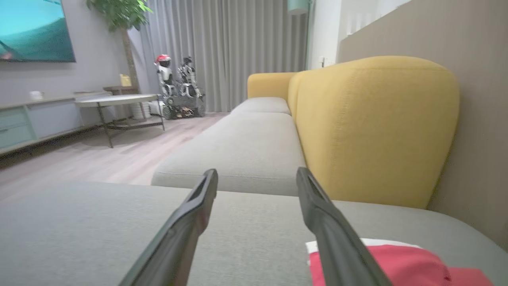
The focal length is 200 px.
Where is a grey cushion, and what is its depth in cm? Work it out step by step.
Pixel: (247, 146)
Edge pixels: (180, 147), (302, 155)
Size in the image = √((302 - 180)² + (155 - 147)²) = 122 px
Physical size ≈ 51.2 cm
Distance from the camera = focal length · physical size / size in the image = 200 · 51.2 / 122 = 83.9 cm
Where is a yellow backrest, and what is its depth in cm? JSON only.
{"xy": [376, 114], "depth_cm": 45.4}
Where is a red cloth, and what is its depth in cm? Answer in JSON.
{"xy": [413, 267], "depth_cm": 18.6}
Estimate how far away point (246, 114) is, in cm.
146.7
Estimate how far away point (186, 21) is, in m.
3.339
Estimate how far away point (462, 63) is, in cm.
46.0
